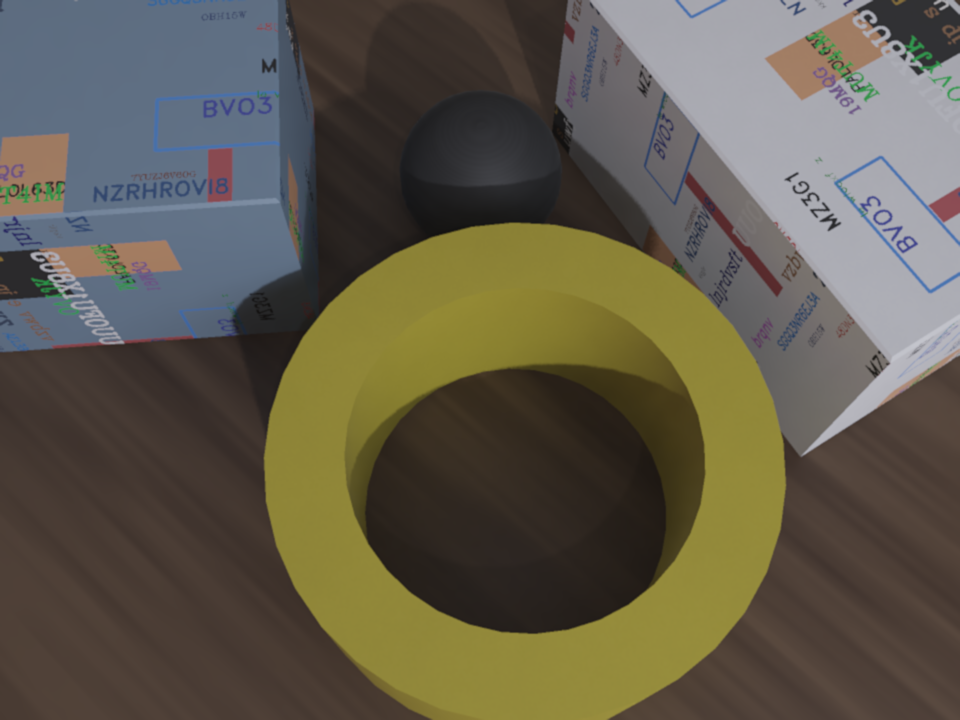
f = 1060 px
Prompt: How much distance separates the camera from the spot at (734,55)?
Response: The depth is 24.3 centimeters.

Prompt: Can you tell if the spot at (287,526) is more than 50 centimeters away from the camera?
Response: no

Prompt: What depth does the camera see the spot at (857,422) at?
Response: Depth: 27.8 centimeters.

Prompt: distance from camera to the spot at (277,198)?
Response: Roughly 22.5 centimeters.

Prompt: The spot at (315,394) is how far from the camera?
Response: About 22.8 centimeters.

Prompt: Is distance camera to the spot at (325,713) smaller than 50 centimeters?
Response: yes

